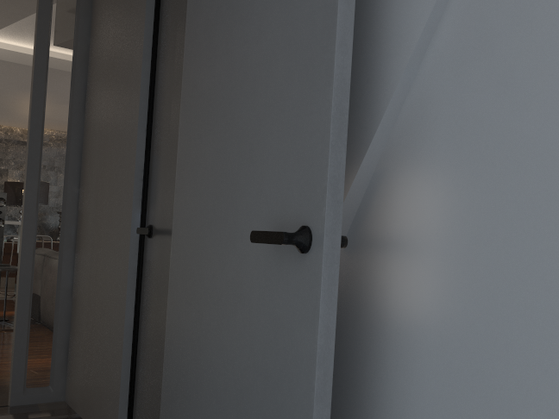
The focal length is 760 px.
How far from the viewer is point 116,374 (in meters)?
3.53

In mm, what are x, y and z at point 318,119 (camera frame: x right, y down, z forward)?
(84, -190, 1612)

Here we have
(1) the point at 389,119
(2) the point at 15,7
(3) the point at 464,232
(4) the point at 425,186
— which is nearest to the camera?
(3) the point at 464,232

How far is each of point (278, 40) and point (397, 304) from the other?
2.25 feet

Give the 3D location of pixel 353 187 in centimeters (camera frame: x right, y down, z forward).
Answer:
(17, -5, 173)

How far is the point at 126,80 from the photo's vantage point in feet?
12.3

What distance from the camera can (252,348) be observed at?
1823 millimetres

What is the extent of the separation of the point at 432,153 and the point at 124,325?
2.26m

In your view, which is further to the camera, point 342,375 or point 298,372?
point 342,375

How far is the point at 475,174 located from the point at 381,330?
1.45 ft

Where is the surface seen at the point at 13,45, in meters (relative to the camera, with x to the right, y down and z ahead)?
(-2.52, -1.58, 7.90)

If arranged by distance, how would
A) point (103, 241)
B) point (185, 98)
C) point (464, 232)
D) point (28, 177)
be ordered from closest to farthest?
point (464, 232) → point (185, 98) → point (103, 241) → point (28, 177)

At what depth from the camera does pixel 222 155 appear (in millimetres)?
2076

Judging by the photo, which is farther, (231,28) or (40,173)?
(40,173)

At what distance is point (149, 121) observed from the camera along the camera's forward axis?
3.50 m

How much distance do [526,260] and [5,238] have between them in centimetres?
1201

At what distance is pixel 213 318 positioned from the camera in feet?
6.73

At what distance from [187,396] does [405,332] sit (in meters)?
0.84

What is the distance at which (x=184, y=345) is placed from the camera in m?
2.23

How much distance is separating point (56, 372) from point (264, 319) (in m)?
2.96

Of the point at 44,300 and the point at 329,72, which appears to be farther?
the point at 44,300

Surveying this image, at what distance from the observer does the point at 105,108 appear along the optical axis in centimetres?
406

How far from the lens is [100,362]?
379 centimetres
